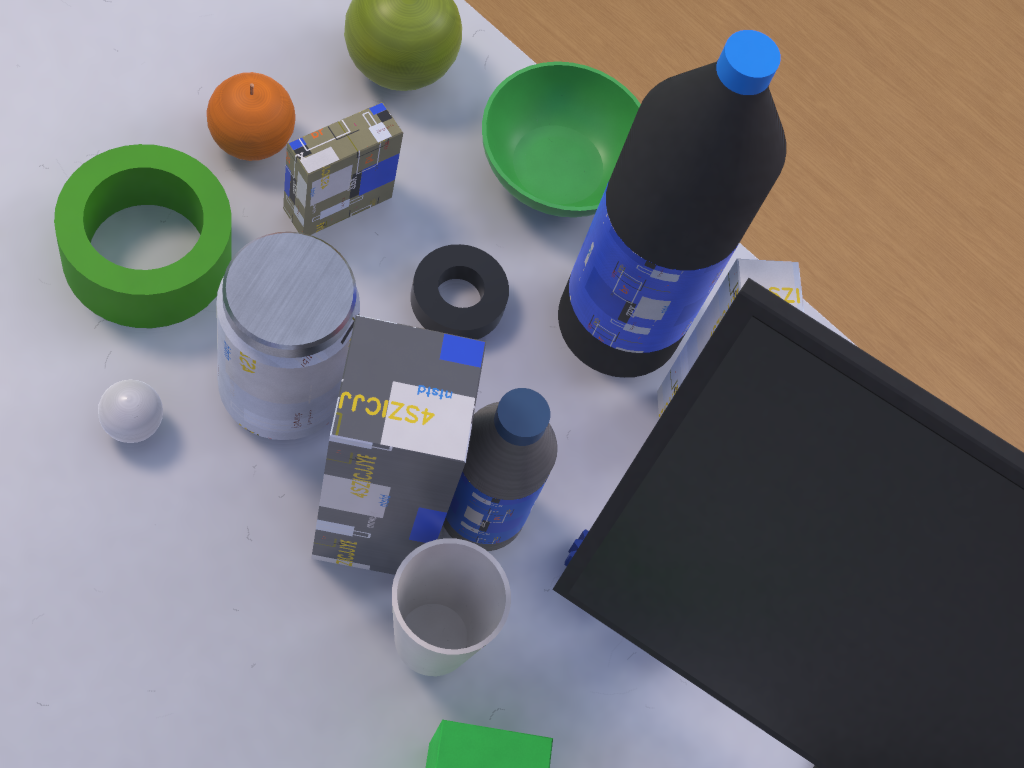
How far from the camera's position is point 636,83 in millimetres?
2229

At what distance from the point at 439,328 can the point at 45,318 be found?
0.845 feet

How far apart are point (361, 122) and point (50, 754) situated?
43.7cm

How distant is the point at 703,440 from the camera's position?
688 mm

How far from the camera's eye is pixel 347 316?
3.008 feet

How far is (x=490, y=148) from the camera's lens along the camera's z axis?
3.649 feet

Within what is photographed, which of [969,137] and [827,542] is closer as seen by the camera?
[827,542]

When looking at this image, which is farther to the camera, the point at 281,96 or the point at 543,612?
the point at 281,96

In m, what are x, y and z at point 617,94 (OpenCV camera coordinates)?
(0.076, -0.208, 1.135)

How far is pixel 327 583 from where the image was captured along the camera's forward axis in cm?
99.0

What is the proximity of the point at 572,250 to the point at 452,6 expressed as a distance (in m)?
0.190

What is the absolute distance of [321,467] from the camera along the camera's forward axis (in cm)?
102.1

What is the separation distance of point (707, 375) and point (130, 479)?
480 mm

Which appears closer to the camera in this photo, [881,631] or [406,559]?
[881,631]

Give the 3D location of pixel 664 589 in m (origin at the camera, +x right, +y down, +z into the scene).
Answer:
(0.080, 0.108, 0.835)

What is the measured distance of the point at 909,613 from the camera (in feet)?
2.310

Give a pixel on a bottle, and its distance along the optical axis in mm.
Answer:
(503, 470), 905 mm

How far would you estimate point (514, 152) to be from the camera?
113.8 centimetres
